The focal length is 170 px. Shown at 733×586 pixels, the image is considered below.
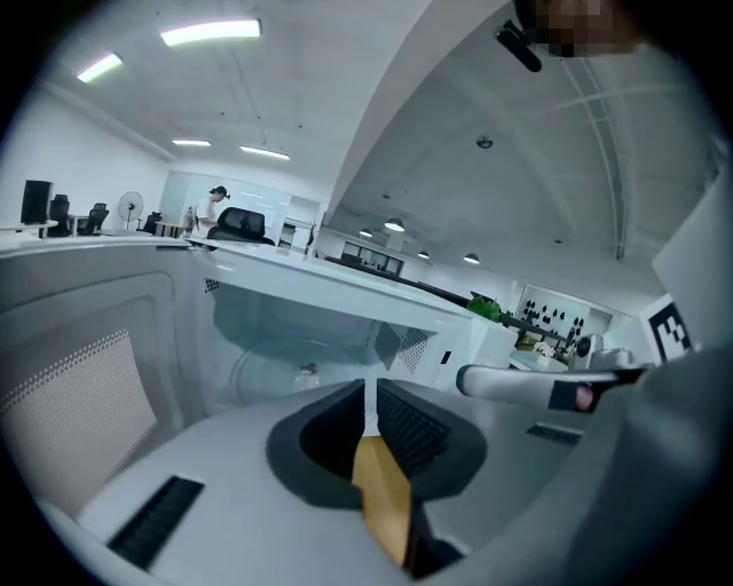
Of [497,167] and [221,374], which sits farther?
[497,167]

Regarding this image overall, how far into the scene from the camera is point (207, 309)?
6.36 inches

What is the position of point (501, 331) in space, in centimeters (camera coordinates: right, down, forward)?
(18.7, 5.2, 20.4)

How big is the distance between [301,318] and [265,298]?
0.100m

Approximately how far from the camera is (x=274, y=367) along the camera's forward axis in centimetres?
28.8

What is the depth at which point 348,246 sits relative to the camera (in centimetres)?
584.2

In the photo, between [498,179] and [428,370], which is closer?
[428,370]

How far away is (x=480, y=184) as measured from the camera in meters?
2.203

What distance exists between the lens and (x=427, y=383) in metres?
0.232

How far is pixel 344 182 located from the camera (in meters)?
2.323

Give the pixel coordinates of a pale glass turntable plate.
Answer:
(258, 370)

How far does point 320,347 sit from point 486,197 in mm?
3495

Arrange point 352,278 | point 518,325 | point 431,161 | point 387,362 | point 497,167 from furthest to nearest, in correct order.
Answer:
point 431,161
point 497,167
point 518,325
point 387,362
point 352,278

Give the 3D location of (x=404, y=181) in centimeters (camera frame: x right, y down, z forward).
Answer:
(69.8, -209.7, 284.2)

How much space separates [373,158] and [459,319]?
317.1 cm

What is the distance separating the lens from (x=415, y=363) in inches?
9.39

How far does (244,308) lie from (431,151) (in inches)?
111.56

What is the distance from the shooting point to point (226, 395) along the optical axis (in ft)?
0.625
